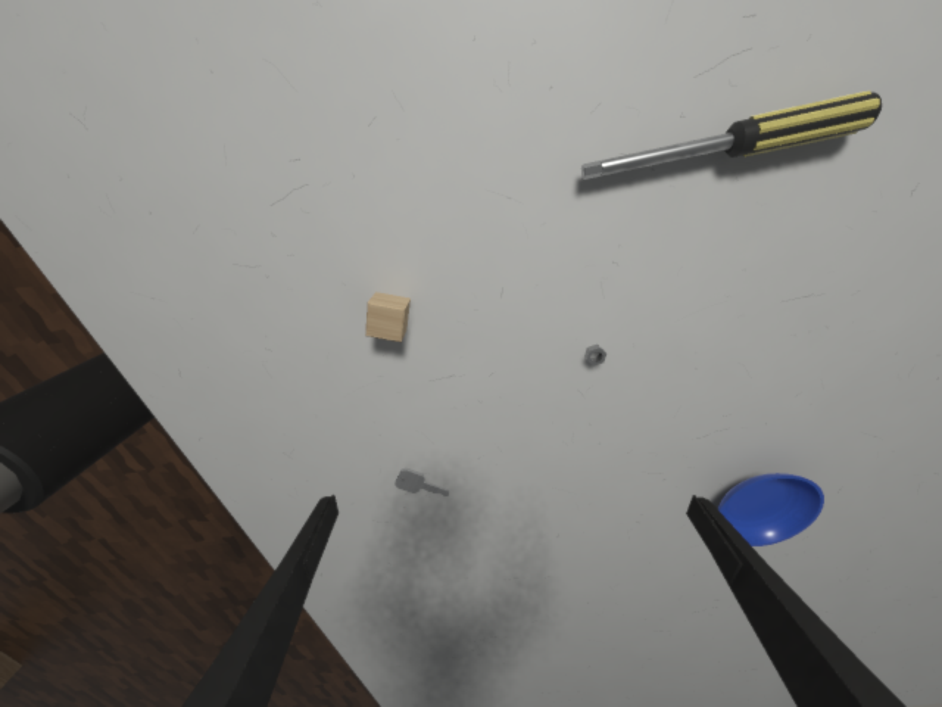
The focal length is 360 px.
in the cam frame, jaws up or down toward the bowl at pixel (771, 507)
down
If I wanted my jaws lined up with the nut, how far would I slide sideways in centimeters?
right 8.2
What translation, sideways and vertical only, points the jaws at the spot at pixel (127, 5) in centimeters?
left 18.6, up 15.1
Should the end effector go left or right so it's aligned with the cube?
left
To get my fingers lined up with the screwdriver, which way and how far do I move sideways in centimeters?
right 14.1
